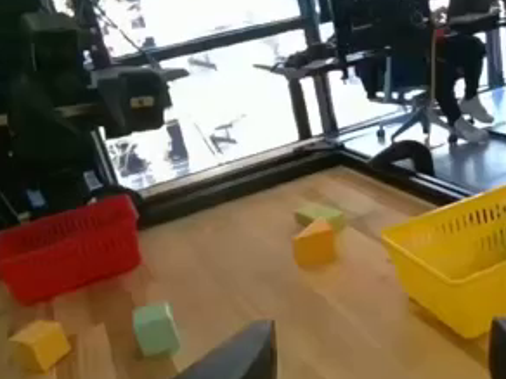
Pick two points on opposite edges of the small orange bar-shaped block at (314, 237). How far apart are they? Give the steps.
Real size ~ 4.3 cm
Edges: (314, 222), (314, 265)
Size in pixels = 265 - 222 = 43 px
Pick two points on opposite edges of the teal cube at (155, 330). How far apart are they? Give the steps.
Real size ~ 4.3 cm
Edges: (149, 305), (161, 355)
Size in pixels = sqrt((161 - 149)**2 + (355 - 305)**2) = 51 px
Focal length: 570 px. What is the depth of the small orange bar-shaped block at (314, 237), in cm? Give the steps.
Depth = focal length * real size / size in pixels = 570 * 4.3 / 43 = 57.0 cm
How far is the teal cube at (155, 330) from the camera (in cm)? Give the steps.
Depth = focal length * real size / size in pixels = 570 * 4.3 / 51 = 48.1 cm
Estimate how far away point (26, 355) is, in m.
0.469
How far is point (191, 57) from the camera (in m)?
3.285
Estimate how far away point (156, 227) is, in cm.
73.2
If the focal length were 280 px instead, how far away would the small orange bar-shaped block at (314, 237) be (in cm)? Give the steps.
Depth = focal length * real size / size in pixels = 280 * 4.3 / 43 = 28.0 cm
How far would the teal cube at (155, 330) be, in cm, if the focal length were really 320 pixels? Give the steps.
Depth = focal length * real size / size in pixels = 320 * 4.3 / 51 = 27.0 cm
